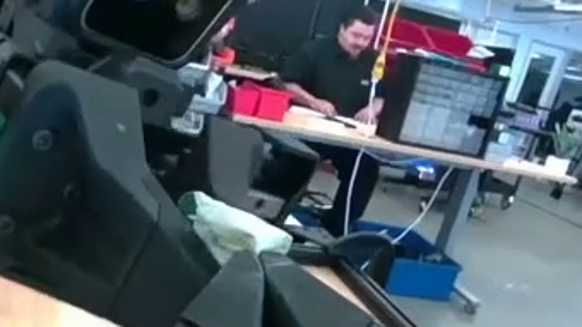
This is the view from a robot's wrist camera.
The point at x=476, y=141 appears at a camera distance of 2.59 meters.
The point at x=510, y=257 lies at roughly 3.75 meters from the camera.
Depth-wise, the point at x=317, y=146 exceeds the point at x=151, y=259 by 2.60 meters.
